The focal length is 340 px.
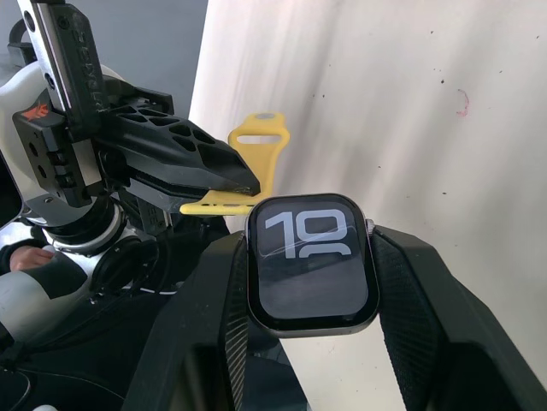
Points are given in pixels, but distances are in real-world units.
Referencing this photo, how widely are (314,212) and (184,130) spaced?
0.058 meters

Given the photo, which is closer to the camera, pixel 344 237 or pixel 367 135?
pixel 344 237

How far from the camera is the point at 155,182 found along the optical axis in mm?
123

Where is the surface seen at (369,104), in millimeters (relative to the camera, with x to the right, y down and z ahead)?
(54, -57, 190)

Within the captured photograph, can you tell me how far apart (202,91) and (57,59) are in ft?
1.656

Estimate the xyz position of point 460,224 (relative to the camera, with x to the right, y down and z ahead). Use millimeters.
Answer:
(74, 8, 135)

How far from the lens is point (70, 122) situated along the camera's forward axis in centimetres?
12.2

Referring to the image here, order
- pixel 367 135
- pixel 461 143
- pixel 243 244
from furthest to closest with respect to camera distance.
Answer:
pixel 367 135, pixel 461 143, pixel 243 244

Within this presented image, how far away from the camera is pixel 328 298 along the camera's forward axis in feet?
0.285

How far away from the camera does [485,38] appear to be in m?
0.131

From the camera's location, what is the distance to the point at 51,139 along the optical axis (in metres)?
0.121

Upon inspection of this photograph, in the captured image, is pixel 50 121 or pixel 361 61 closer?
pixel 50 121

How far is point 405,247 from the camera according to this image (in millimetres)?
79

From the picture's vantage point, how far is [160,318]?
0.065 metres

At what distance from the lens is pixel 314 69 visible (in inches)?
9.86

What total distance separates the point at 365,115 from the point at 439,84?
4.9cm

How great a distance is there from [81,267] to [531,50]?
0.370 m

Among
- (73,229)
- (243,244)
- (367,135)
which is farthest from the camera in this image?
(73,229)

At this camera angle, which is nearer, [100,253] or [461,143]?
[461,143]

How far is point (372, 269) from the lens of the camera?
0.294 feet

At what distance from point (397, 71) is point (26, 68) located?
17.6cm

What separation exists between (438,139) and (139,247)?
0.301 m

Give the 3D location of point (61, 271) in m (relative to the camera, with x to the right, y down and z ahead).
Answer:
(-0.205, 0.062, 0.323)
